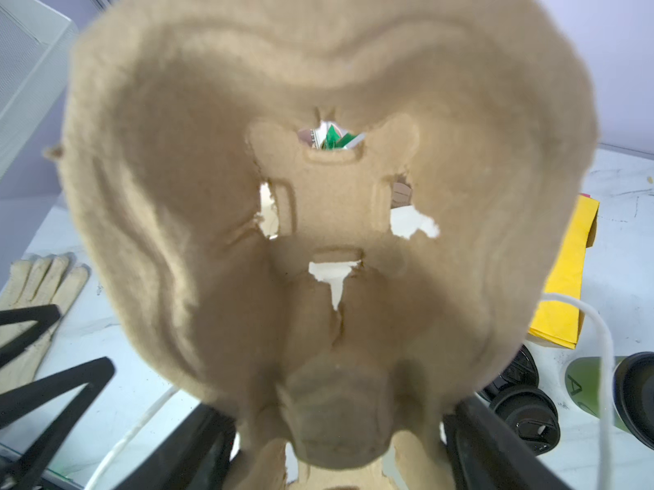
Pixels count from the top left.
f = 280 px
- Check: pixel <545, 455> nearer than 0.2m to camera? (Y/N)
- N
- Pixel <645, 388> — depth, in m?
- 0.265m
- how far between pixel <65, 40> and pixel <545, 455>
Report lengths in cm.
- 85.2cm
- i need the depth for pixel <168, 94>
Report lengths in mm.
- 50mm
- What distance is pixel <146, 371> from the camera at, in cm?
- 44.3cm
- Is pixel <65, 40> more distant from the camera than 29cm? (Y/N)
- Y
